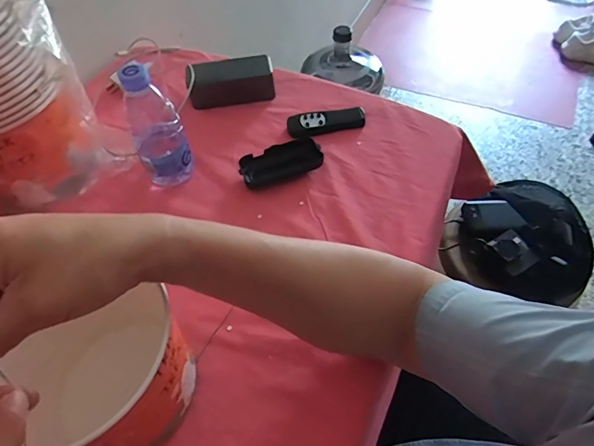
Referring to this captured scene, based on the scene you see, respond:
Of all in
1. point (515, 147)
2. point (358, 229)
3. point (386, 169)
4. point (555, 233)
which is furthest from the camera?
point (515, 147)

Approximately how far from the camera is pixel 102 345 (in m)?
0.444

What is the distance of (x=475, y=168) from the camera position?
0.712 meters

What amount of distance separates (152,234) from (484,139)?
60.75 inches

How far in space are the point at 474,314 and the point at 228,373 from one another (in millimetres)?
251

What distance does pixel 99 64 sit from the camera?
84.8 centimetres

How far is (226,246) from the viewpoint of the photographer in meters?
0.319

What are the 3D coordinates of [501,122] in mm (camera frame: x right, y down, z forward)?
(777, -380, 1610)

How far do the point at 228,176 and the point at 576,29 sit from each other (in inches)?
73.99

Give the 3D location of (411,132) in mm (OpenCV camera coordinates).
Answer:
(167, -132, 624)

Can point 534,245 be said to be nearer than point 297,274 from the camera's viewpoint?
No

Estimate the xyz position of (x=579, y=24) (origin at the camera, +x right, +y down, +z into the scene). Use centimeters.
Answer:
(119.6, -84.3, 178.0)

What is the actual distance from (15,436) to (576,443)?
0.326 meters

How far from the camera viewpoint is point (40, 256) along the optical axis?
25.6cm

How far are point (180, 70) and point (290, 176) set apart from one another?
0.994 feet

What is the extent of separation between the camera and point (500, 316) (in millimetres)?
318

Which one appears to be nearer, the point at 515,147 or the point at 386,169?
the point at 386,169

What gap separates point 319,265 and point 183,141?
0.305 meters

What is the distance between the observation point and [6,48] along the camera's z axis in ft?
1.427

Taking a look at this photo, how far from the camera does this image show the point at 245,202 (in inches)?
22.23

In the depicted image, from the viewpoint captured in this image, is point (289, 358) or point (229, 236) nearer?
point (229, 236)

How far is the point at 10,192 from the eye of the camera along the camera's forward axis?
0.547 metres

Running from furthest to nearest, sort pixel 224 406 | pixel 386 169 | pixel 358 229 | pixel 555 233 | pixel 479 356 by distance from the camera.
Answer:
pixel 555 233 > pixel 386 169 > pixel 358 229 > pixel 224 406 > pixel 479 356
